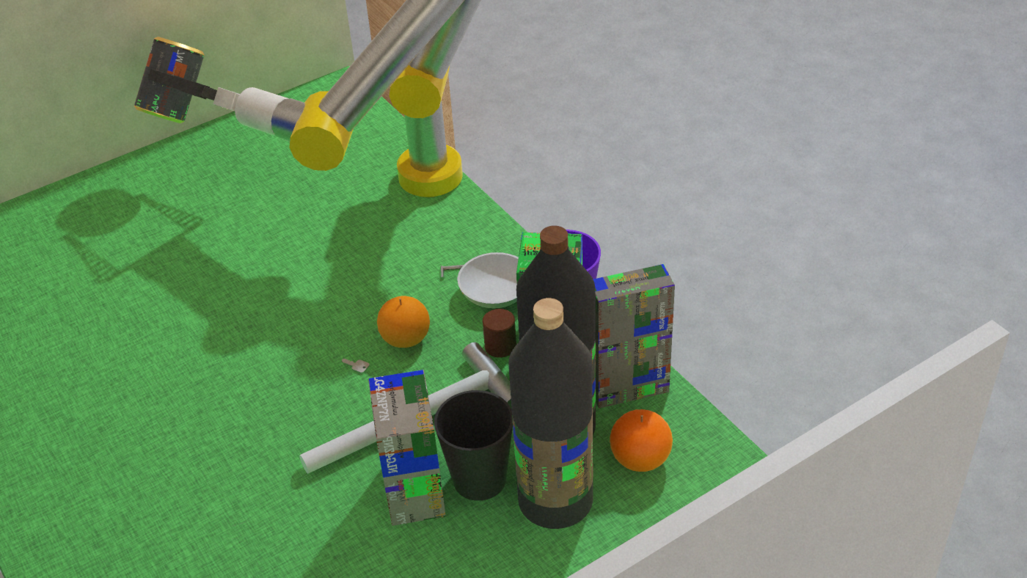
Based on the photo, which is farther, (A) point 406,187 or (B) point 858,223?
(B) point 858,223

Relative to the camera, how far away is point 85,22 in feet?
6.267

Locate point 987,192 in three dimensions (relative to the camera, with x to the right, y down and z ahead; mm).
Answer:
(1121, -228, 3116)

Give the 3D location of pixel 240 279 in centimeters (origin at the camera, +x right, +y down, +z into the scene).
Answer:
(-38.2, -1.3, 184.8)

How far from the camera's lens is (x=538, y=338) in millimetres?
1343

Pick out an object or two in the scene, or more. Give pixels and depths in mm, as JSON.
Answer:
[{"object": "bottle", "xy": [552, 420], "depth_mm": 1384}, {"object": "cylinder", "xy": [499, 332], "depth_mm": 1682}]

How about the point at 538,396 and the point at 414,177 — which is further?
the point at 414,177

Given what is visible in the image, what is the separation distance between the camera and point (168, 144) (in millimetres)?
2086

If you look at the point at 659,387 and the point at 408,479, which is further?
the point at 659,387

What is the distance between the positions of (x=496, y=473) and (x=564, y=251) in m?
0.282

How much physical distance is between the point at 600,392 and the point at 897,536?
0.452m

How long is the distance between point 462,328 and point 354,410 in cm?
19.2

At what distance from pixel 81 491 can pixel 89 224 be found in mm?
512

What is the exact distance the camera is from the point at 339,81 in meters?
1.742

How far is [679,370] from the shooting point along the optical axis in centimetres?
274.6

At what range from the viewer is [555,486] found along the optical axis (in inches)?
57.49

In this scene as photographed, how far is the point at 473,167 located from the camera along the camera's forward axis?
10.743ft

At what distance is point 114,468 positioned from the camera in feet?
5.280
